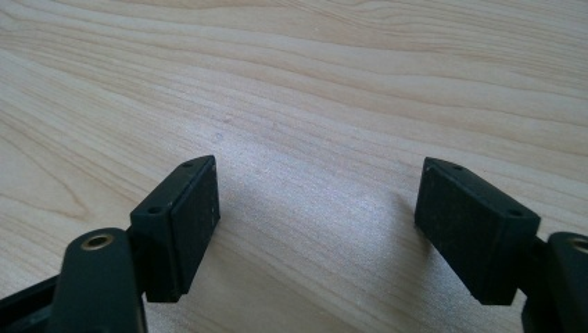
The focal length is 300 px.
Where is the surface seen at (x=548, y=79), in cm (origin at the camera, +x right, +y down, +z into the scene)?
(11.4, -3.9, 13.4)

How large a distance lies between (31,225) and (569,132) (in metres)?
0.20

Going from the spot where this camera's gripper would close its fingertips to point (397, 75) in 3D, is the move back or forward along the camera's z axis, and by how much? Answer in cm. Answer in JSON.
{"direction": "forward", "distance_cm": 2.3}

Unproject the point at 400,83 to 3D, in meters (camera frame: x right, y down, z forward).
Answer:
(0.047, -0.036, 0.133)

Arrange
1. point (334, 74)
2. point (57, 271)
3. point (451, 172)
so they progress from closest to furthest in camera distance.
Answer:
point (451, 172), point (57, 271), point (334, 74)

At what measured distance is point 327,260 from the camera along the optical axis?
9.8cm

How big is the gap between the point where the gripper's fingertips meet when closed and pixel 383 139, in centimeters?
3.3

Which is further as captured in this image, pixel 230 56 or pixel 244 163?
pixel 230 56

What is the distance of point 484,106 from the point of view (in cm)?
12.7

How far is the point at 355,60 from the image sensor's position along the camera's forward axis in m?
0.14

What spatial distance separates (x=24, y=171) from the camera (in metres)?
0.11

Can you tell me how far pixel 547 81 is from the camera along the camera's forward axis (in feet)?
0.44

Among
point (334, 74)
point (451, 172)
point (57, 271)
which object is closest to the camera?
point (451, 172)

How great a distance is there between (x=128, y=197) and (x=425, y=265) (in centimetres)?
10.5

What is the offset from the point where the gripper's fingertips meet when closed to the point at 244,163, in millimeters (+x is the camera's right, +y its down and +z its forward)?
(-27, -8, 2)

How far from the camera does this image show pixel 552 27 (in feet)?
0.49

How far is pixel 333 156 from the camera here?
0.380 ft

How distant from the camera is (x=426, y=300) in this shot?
0.09 metres

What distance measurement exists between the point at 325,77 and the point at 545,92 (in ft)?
0.32

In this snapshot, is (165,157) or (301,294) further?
(165,157)

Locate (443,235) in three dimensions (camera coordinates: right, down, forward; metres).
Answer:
(0.038, 0.018, 0.077)

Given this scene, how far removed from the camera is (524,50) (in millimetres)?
143

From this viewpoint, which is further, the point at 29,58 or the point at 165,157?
the point at 29,58

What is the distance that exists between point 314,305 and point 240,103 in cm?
8.3

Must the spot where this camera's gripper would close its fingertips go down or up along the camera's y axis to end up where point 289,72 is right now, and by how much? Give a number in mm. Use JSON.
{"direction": "up", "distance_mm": 49}

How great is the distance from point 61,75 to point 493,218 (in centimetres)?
17.1

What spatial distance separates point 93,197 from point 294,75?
9.3cm
